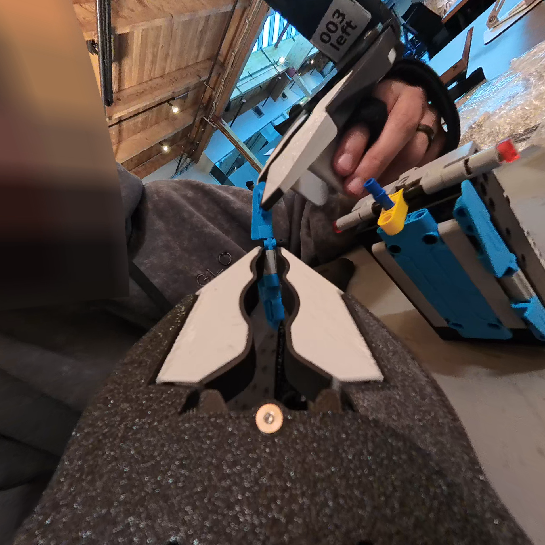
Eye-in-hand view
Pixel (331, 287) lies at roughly 98 millimeters from the camera.
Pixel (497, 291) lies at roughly 103 millimeters from the camera.
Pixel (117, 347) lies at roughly 266 millimeters from the camera.
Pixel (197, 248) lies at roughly 360 millimeters from the camera.
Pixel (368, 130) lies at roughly 156 millimeters from the camera.
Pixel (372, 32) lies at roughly 150 millimeters from the camera.
